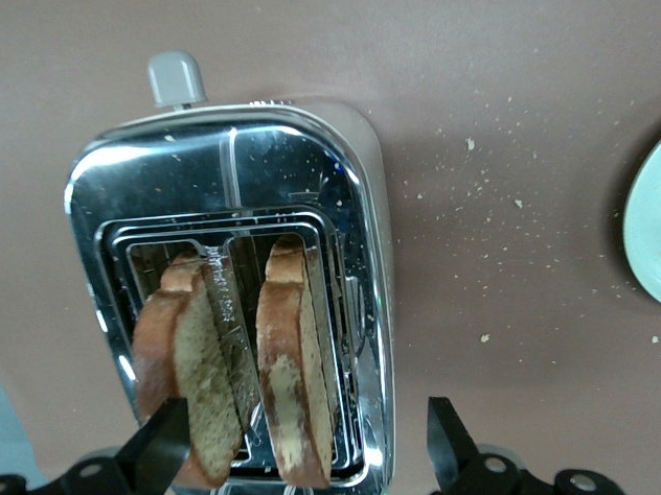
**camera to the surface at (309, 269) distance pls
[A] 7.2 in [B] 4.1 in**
[A] 7.2 in

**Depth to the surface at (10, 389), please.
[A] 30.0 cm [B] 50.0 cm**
[B] 50.0 cm

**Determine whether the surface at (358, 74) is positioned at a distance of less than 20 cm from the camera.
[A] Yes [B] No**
[B] No

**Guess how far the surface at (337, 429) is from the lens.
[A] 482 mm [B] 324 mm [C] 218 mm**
[C] 218 mm

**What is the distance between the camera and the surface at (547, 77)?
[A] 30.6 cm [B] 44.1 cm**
[A] 30.6 cm

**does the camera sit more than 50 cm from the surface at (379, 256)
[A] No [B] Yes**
[A] No

